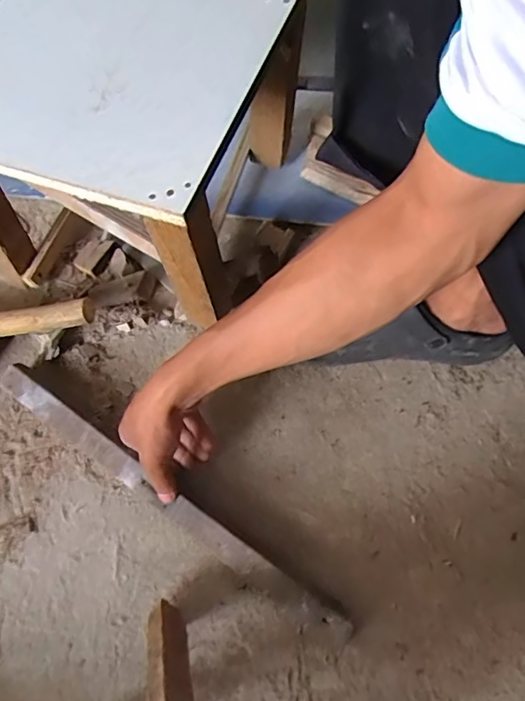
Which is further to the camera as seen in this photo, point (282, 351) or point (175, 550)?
point (175, 550)

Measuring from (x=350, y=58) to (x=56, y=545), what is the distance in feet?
1.654

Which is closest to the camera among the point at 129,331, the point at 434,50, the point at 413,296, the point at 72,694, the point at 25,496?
the point at 434,50

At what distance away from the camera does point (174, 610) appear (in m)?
0.472

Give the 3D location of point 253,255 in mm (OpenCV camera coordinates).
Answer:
(-11, -113, 625)

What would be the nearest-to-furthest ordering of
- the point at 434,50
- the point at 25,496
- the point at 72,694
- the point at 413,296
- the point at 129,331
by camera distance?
the point at 434,50 < the point at 413,296 < the point at 72,694 < the point at 25,496 < the point at 129,331

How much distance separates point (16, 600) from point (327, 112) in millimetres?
675

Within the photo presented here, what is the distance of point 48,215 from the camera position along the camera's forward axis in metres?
0.675

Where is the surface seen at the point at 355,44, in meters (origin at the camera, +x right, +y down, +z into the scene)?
(0.063, -0.208, 0.366)

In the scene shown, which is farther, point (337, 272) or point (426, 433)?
point (426, 433)

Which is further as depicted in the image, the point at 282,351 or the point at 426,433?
the point at 426,433

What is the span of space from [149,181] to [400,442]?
0.360 metres

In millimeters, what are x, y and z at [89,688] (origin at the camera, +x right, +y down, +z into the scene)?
(-158, 310, 469)

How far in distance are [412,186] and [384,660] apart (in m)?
0.408

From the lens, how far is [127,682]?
0.471m

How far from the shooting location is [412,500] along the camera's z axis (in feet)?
1.750

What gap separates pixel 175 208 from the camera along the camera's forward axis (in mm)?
405

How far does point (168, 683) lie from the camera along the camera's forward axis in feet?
1.290

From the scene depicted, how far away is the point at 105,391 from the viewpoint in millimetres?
580

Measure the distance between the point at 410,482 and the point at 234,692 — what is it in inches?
10.17

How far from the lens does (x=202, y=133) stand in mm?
427

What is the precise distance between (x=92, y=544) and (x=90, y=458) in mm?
87

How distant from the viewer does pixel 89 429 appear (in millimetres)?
532
